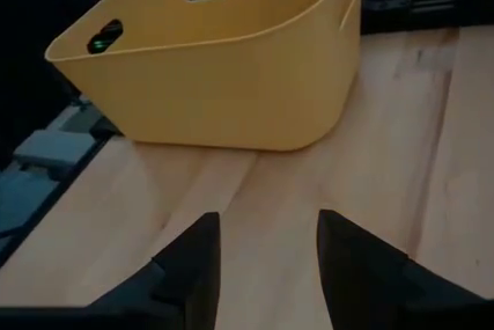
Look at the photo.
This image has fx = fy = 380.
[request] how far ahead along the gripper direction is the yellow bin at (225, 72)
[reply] around 16.5 cm
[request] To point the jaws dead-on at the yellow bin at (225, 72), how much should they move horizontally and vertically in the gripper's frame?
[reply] 1.0 cm to the left, 2.2 cm up
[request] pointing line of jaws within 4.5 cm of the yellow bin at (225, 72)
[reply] yes
